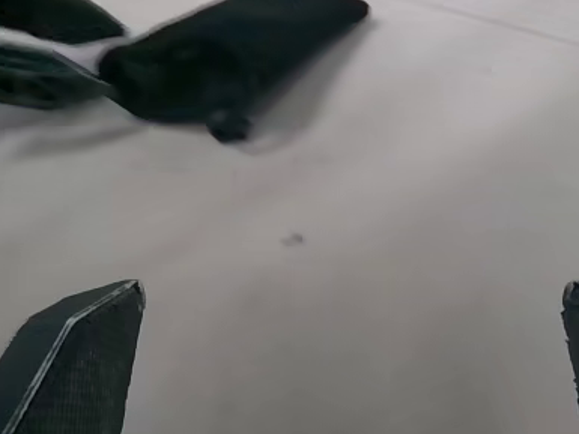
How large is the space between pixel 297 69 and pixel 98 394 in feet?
0.838

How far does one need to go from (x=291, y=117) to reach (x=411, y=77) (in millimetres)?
63

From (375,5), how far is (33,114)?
203mm

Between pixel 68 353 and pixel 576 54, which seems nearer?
pixel 68 353

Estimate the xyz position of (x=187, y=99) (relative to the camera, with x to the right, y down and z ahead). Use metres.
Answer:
(-0.048, -0.055, 0.281)

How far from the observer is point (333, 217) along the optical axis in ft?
0.711

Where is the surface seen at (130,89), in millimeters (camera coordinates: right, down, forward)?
(-77, -62, 289)

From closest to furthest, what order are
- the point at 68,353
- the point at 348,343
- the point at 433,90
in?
the point at 68,353 < the point at 348,343 < the point at 433,90

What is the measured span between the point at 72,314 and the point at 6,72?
0.239 metres

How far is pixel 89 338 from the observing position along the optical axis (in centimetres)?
7.8

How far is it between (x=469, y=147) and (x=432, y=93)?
47 mm

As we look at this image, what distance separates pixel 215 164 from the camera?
257 millimetres

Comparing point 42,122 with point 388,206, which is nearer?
point 388,206

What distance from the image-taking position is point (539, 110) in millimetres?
251

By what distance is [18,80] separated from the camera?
0.918 ft

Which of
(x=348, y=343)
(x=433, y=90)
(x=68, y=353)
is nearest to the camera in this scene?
(x=68, y=353)

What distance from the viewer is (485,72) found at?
0.282 m

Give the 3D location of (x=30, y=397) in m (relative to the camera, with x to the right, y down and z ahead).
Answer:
(-0.028, 0.019, 0.062)

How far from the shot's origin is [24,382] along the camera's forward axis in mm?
64

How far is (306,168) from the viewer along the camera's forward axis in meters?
0.244

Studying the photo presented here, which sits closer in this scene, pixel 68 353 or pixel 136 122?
pixel 68 353

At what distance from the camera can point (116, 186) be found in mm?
253

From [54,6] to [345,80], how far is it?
0.544 feet
